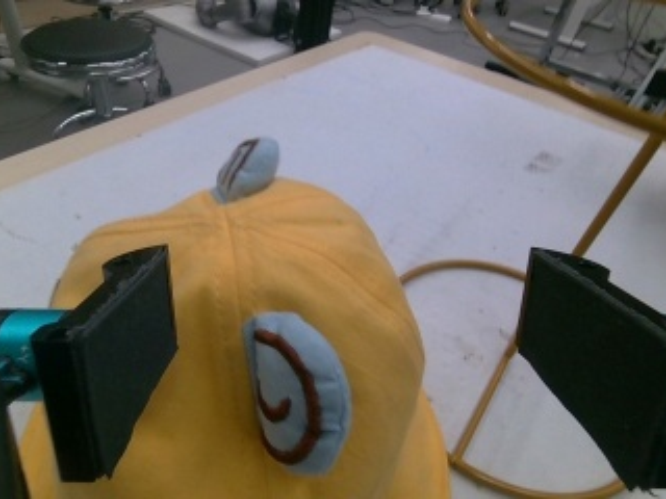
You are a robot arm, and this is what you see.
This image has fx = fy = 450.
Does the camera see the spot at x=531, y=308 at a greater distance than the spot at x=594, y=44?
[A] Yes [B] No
B
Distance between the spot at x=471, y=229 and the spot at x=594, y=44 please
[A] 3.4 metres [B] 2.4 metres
A
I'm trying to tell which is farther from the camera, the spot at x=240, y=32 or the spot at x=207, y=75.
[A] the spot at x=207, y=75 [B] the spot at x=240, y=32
B
